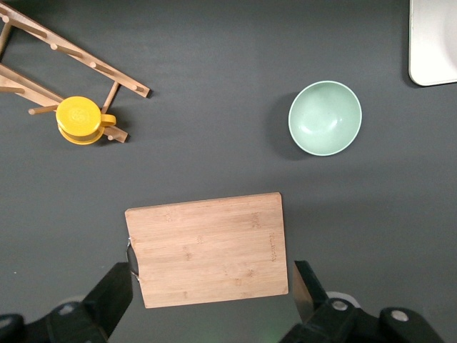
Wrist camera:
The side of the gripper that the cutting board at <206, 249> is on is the left.
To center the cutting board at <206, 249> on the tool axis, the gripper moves 4.2 cm to the left and 13.7 cm down.
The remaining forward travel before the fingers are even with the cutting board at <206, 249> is 42.5 cm.
